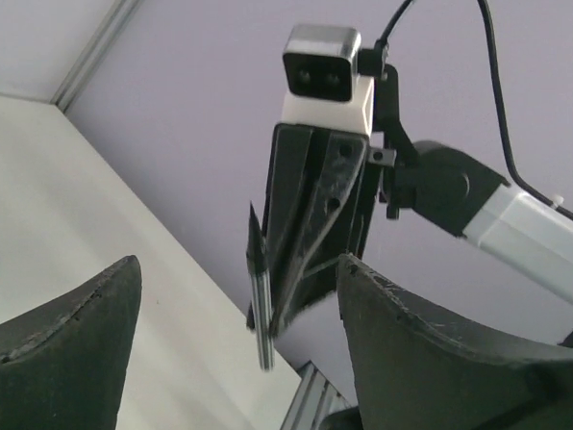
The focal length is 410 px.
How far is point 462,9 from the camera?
0.652 meters

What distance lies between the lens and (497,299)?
0.696m

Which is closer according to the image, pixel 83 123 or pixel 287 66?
pixel 287 66

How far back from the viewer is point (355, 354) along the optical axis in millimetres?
122

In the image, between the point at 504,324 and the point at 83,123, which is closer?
the point at 504,324

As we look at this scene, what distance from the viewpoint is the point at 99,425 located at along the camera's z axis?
0.096 meters

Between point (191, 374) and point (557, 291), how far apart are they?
0.404 meters

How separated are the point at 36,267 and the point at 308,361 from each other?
1.669ft

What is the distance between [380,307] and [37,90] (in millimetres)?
866

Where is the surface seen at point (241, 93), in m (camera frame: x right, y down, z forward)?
(-0.083, -0.219, 0.744)

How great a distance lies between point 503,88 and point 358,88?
1.628ft

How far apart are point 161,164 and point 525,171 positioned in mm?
622

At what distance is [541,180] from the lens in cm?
66.1

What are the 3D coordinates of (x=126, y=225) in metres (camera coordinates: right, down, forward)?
(-0.266, 0.018, 0.659)

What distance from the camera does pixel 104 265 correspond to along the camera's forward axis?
548 mm

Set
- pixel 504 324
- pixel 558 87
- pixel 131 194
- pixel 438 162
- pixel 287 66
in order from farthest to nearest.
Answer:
pixel 131 194 > pixel 504 324 > pixel 558 87 > pixel 438 162 > pixel 287 66

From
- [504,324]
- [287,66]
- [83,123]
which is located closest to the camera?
[287,66]

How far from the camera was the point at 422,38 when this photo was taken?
0.670 m

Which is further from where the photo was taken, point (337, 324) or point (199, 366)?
point (337, 324)

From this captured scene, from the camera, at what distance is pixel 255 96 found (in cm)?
73.9

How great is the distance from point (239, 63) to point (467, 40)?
367mm

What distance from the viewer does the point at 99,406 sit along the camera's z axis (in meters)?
0.096

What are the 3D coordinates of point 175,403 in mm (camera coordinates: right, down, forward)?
(-130, 219, 466)
